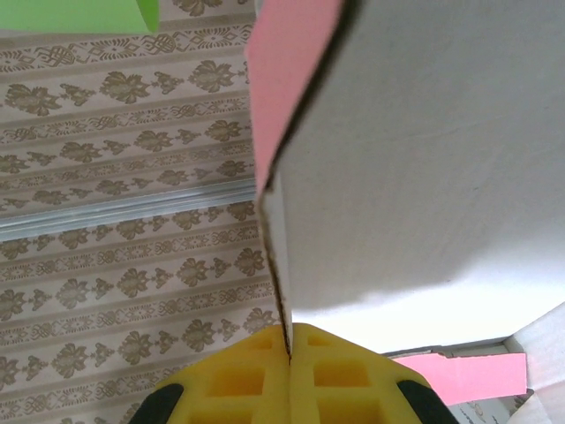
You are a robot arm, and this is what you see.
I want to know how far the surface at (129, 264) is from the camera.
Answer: 31.6 in
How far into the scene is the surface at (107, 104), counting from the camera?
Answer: 21.7 in
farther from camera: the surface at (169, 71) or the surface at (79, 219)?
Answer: The surface at (79, 219)
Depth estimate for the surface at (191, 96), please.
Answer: 22.5 in
